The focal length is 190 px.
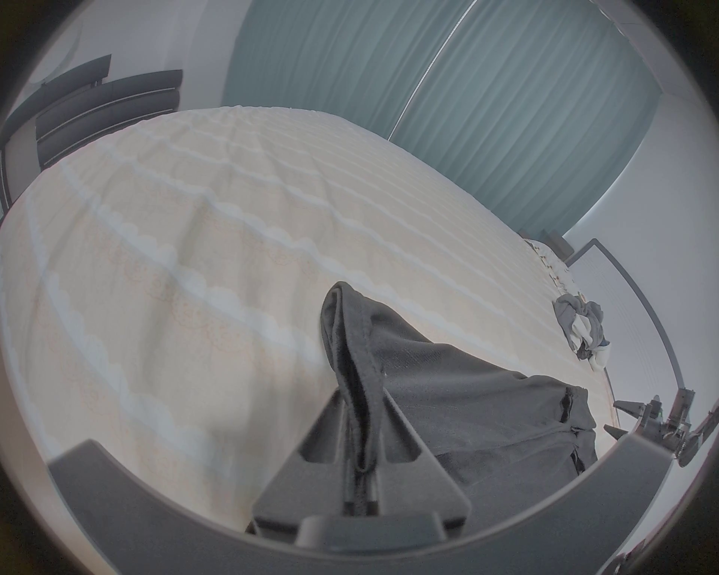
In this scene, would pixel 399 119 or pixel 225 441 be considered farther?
pixel 399 119

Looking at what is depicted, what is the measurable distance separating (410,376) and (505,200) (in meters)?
1.749

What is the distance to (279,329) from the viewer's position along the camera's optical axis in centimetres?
11.3

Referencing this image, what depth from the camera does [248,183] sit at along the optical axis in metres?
0.180

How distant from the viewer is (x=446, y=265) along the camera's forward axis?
25.8 cm

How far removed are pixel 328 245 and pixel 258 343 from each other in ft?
0.347

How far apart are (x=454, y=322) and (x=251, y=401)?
19.2 cm

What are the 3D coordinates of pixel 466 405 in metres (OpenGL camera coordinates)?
(0.090, -0.099, -0.135)

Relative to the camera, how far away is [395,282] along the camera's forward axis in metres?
0.187

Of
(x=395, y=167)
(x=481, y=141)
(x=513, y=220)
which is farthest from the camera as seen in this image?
(x=513, y=220)

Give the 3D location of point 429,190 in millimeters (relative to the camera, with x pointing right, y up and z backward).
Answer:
(201, 278, -504)

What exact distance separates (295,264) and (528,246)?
1508 mm

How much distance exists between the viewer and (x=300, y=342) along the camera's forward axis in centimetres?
11.4

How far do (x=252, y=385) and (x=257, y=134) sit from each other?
409 millimetres

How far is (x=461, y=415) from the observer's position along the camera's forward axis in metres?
0.128

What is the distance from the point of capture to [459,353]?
15.5 centimetres

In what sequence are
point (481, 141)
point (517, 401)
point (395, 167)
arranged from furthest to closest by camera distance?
point (481, 141) > point (395, 167) > point (517, 401)

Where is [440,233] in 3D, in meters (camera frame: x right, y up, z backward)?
(0.146, 0.097, -0.325)

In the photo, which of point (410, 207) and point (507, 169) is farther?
point (507, 169)

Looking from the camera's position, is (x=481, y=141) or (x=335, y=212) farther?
(x=481, y=141)

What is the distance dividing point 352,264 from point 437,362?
0.109 m

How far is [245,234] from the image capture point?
142 millimetres

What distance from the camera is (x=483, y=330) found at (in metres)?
0.206
